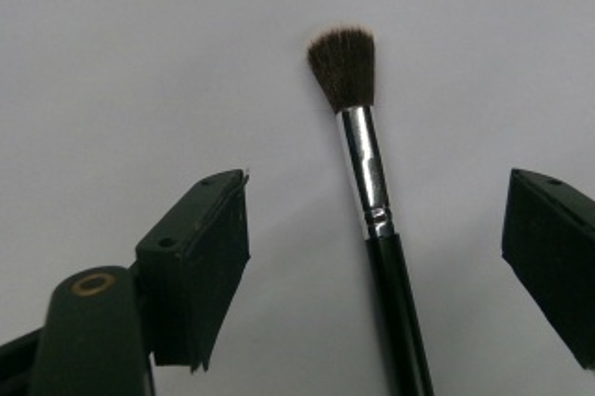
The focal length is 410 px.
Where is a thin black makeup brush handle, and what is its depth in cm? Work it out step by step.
Location: (391, 276)
Edge pixels: (384, 321), (415, 314)
Apparent span = √((415 - 384)² + (321 - 314)²) = 32 px
Physical span ≈ 1.0 cm
Depth = focal length × physical span / apparent span = 410 × 1.0 / 32 = 12.8 cm
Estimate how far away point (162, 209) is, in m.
0.15
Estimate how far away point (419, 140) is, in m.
0.15
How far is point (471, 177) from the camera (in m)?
0.15
